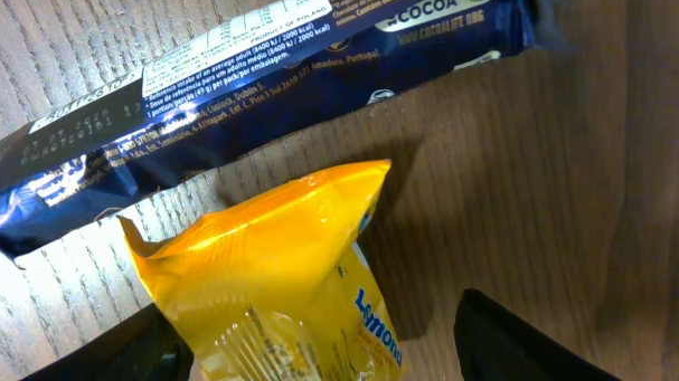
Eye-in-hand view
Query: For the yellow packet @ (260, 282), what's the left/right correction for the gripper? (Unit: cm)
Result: 1.2 centimeters to the left
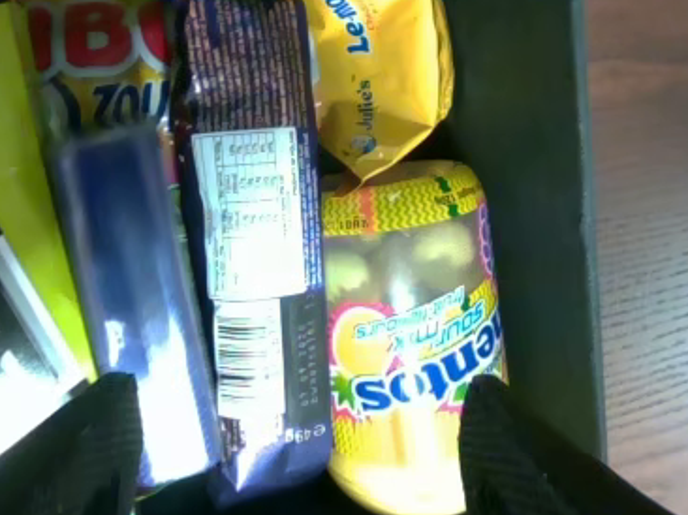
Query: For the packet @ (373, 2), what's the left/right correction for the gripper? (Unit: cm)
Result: 2.0 centimeters to the right
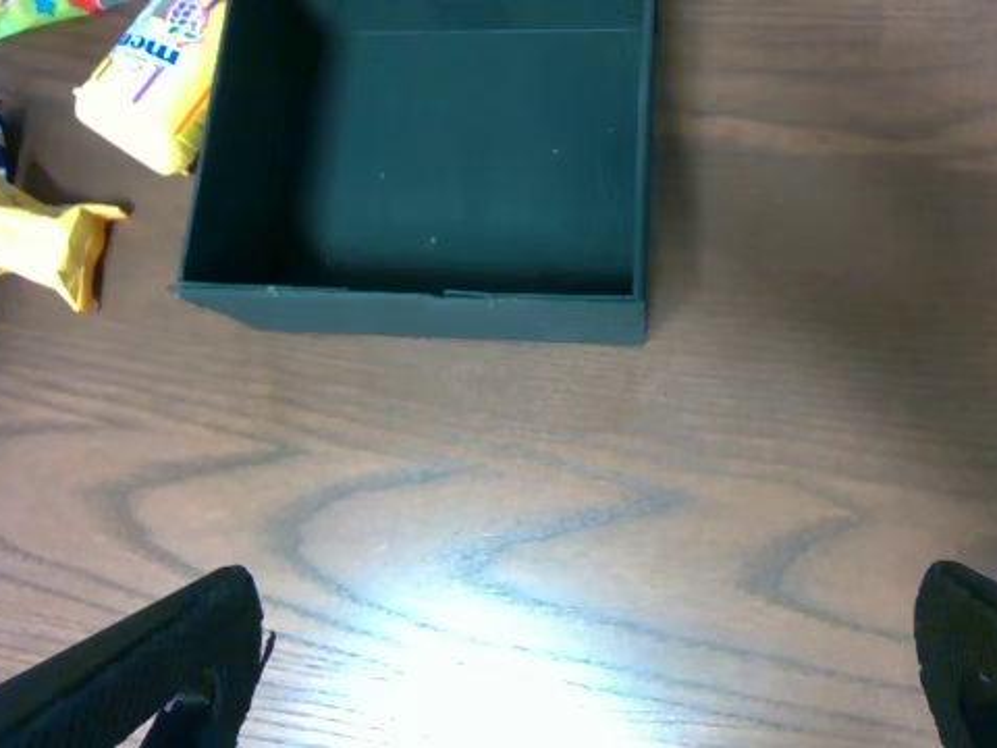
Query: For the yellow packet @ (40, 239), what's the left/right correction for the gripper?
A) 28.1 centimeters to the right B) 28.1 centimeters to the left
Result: B)
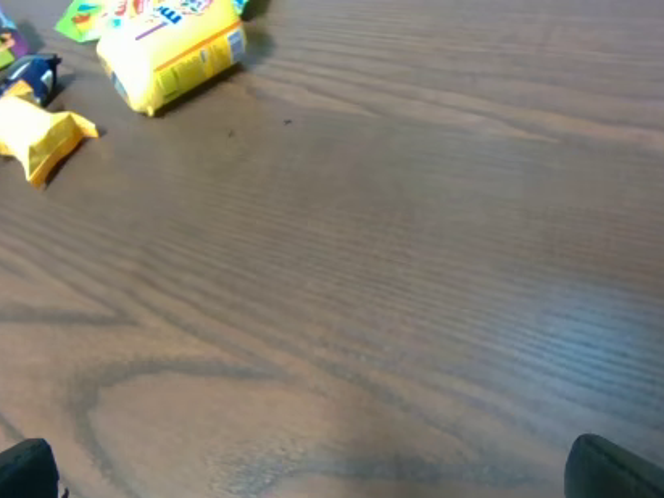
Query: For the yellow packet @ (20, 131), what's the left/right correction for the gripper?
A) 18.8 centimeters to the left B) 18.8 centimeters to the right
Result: A)
